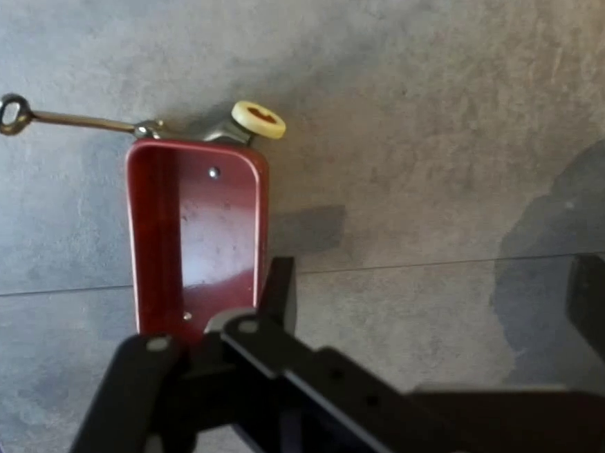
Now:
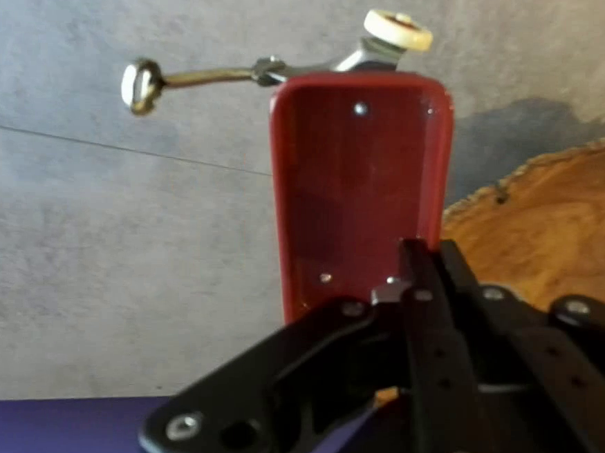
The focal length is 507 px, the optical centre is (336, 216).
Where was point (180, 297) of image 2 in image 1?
hidden
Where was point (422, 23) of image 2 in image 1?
[523, 39]
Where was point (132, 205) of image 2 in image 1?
hidden
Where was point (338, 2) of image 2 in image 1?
[408, 51]
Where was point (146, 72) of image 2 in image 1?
moved
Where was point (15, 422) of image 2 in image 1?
out of view
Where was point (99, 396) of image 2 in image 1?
out of view
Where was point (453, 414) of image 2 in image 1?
on the gripper
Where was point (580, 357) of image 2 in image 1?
on the gripper
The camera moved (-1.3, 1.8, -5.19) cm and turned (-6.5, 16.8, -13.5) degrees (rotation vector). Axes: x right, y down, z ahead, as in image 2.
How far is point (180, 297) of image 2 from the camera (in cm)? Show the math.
In image 1: hidden, so can't triangulate
Depth ≈ 34.0 cm
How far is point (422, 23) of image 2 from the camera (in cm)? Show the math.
In image 1: (523, 39)
Lens distortion: small
Corrected for the turn = (523, 39) rotated by (6.5, -16.8, 13.5) degrees = (413, 18)
Disparity in x = 413 − 422 = -9 px, too small to triangulate
Depth ≈ 26.5 cm
